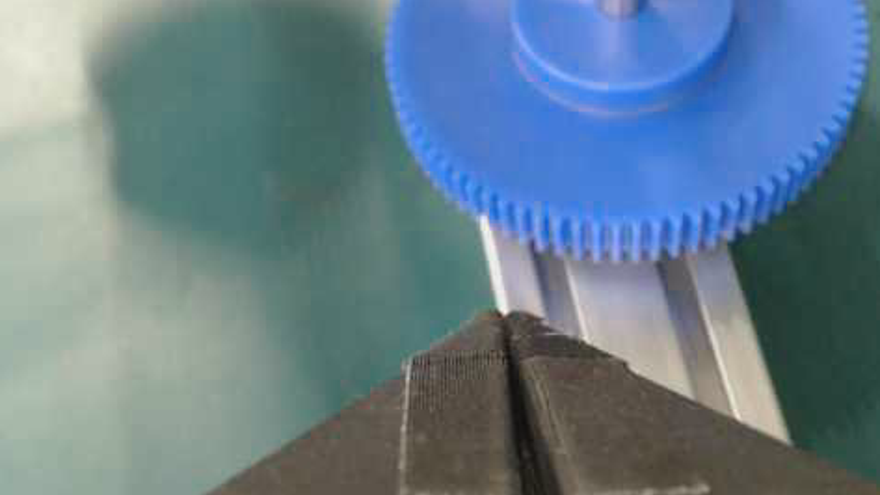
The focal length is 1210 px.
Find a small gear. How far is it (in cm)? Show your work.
Pixel: (605, 133)
Edge pixels: (398, 115), (862, 7)
Apparent size = √((862 − 398)² + (115 − 7)²) = 476 px
Real size ≈ 11.7 cm
Depth = focal length × real size ÷ apparent size = 1210 × 11.7 ÷ 476 = 29.7 cm
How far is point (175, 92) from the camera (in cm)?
38.2
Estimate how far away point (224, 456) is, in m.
0.319
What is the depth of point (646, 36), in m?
0.288
